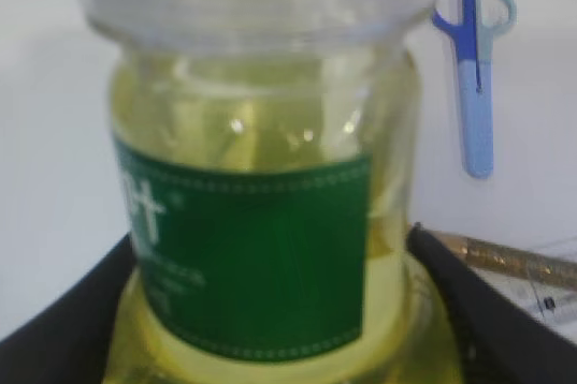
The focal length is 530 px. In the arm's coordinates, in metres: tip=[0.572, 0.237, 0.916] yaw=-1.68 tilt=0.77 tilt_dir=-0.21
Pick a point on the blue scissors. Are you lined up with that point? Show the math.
Blue scissors: pixel (474, 38)
Going straight down, the gripper lands at: (244, 312)
Error right in the picture ~ 0.133 m
Error up in the picture ~ 0.157 m
Picture right, in the arm's axes = (cos(yaw), sin(yaw)) = (cos(-1.68), sin(-1.68)) = (-0.109, -0.994)
Picture up, in the arm's axes = (-sin(yaw), cos(yaw)) = (0.994, -0.109)
Move = error right * picture right + error up * picture up = 0.133 * (-0.109, -0.994) + 0.157 * (0.994, -0.109) = (0.142, -0.149) m
Target = tip + move = (0.572, 0.237) + (0.142, -0.149) = (0.714, 0.088) m
Distance to move = sqrt(0.142**2 + (-0.149)**2) = 0.206 m
Lined up (within 0.02 m)? 0.206 >= 0.02, so no
